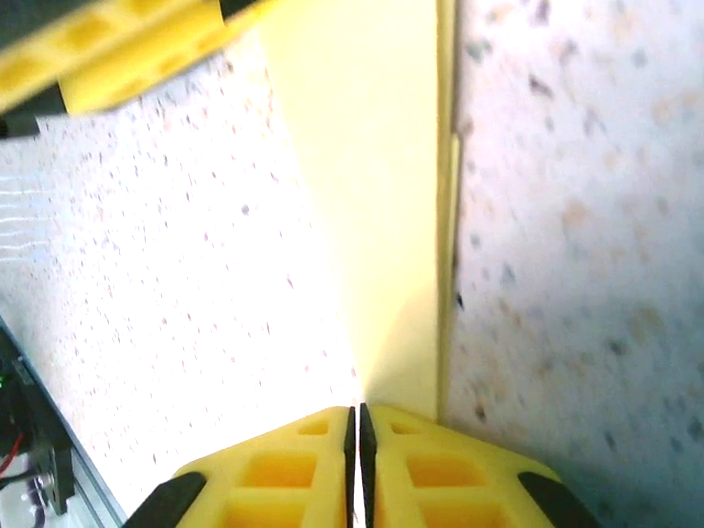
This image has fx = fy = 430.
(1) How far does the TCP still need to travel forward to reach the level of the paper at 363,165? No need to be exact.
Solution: 14 mm.
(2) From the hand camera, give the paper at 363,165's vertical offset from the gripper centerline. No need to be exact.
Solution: 53 mm up.
